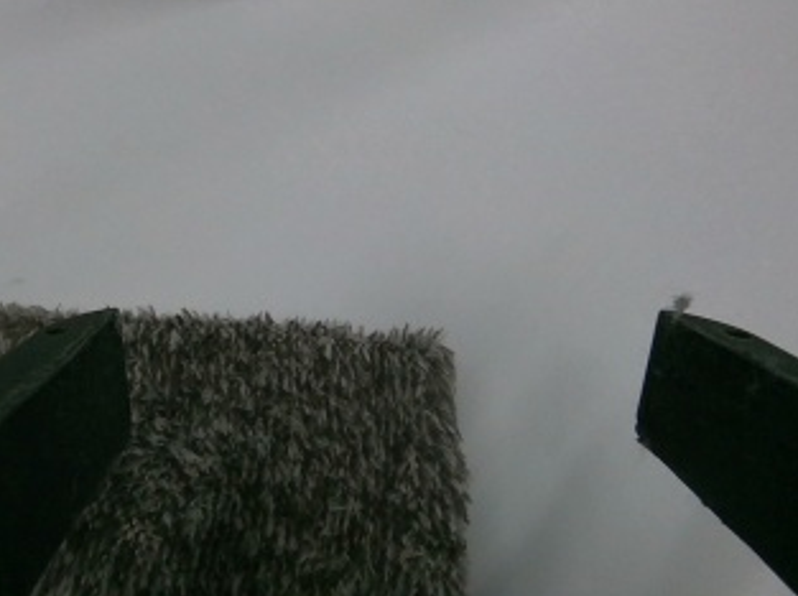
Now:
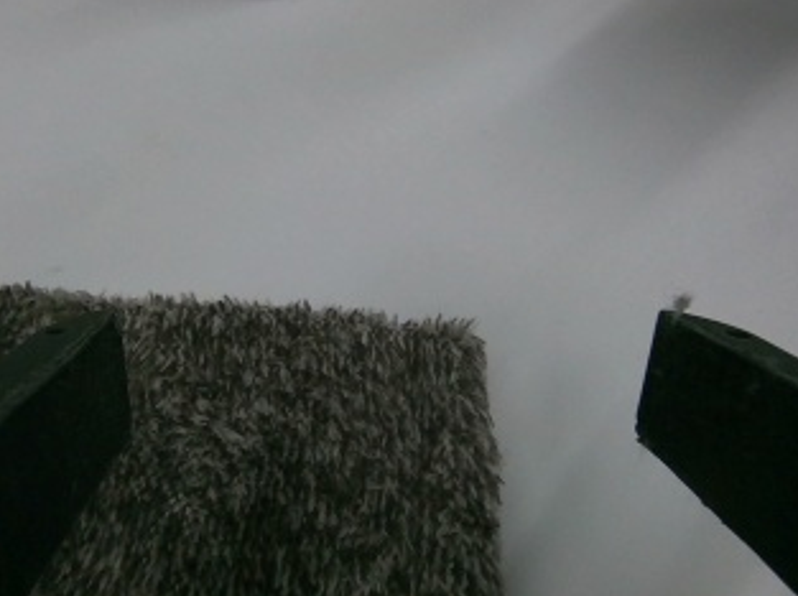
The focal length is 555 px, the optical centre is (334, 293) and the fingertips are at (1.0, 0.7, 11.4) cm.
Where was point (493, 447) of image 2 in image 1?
[460, 463]
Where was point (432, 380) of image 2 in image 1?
[397, 395]
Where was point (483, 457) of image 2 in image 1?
[449, 474]
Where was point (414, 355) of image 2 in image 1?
[379, 368]
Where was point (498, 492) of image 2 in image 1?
[465, 511]
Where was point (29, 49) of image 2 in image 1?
out of view
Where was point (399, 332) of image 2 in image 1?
[364, 344]
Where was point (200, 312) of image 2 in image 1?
[157, 326]
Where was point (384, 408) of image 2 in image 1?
[349, 424]
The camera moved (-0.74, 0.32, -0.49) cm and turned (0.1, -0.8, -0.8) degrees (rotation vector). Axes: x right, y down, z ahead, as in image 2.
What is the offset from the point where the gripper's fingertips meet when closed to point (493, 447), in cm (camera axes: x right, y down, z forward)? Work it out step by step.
Match in image 1: (460, 463)
Lens distortion: small
With the camera's turn undone = (460, 463) rotated by (-0.1, 0.8, 0.8) degrees = (466, 466)
Shift in x = 466 - 493 = -27 px
Pixels from centre = 466 - 334 = 132 px
Depth = (focal length * move right - pixels from centre * move ahead) / shift = (555 * (-0.74) - 132 * (-0.49)) / (-27) = (-410.7 - (-64.68)) / (-27) = -346.02 / (-27) = 12.8 cm
Right of the camera = (x - centre x) * depth / focal length = (493 - 334) * 12.8 / 555 = 3.7 cm
Down from the camera = (y - centre y) * depth / focal length = (447 - 293) * 12.8 / 555 = 3.6 cm
From the fingertips = (right, down, depth) - fingertips = (3.7, 3.6, 12.8) - (1.0, 0.7, 11.4) = (2.7, 2.9, 1.4) cm
Is that point where the fingertips would close? no
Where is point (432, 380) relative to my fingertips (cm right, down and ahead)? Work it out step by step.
Match in image 1: (397, 395)
Lens distortion: small
With the camera's turn undone = (397, 395) rotated by (-0.1, 0.8, 0.8) degrees = (403, 397)
Shift in x = 403 - 432 = -29 px
Pixels from centre = 403 - 334 = 69 px
Depth = (focal length * move right - pixels from centre * move ahead) / shift = (555 * (-0.74) - 69 * (-0.49)) / (-29) = (-410.7 - (-33.81)) / (-29) = -376.89 / (-29) = 13.0 cm
Right of the camera = (x - centre x) * depth / focal length = (432 - 334) * 13.0 / 555 = 2.3 cm
Down from the camera = (y - centre y) * depth / focal length = (380 - 293) * 13.0 / 555 = 2.0 cm
From the fingertips = (right, down, depth) - fingertips = (2.3, 2.0, 13.0) - (1.0, 0.7, 11.4) = (1.3, 1.3, 1.6) cm
Is that point where the fingertips would close? maybe
